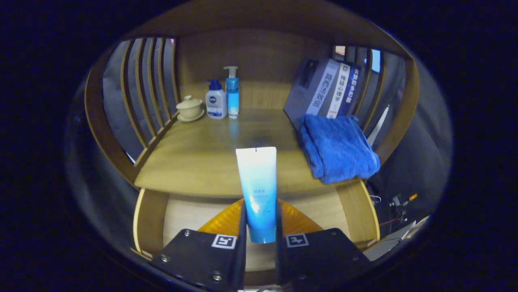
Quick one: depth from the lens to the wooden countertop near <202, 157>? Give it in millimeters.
Somewhere near 251 millimeters.
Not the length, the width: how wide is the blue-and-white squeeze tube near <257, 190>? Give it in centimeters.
Something like 3.0 centimeters.
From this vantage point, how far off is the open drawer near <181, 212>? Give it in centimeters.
Approximately 25.5 centimeters.
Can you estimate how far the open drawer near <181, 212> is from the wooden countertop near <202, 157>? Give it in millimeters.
Roughly 181 millimeters.
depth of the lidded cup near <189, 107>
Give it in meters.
Looks like 0.317 meters.
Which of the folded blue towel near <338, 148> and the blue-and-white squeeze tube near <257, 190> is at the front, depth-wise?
The blue-and-white squeeze tube, I think.
